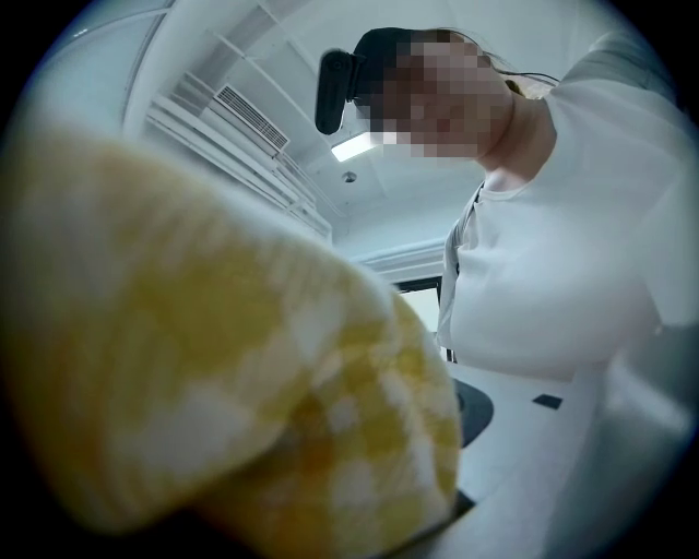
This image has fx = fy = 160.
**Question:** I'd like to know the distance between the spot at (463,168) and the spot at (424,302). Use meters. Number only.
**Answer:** 2.385

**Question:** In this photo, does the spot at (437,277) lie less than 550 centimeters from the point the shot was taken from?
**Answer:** Yep.

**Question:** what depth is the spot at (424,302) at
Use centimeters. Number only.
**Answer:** 251.7

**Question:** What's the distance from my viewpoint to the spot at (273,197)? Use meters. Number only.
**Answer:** 1.945

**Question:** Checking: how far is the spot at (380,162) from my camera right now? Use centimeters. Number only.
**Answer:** 212.6

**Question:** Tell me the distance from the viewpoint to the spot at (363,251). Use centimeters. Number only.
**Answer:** 269.7

